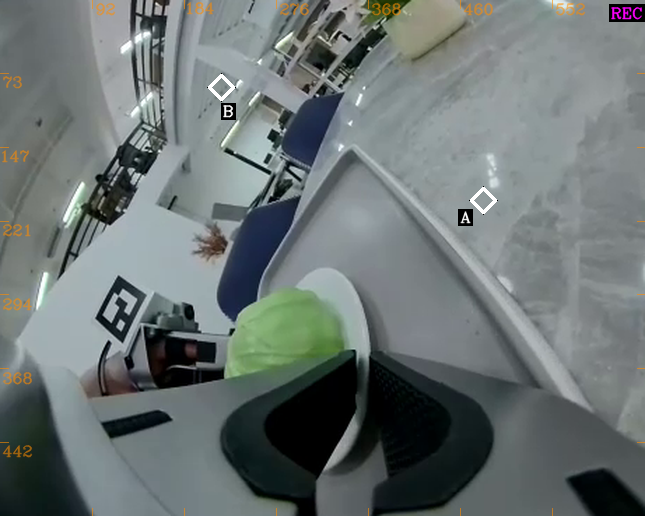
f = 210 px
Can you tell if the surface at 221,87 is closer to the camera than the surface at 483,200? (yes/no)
No.

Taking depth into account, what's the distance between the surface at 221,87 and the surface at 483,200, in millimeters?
6055

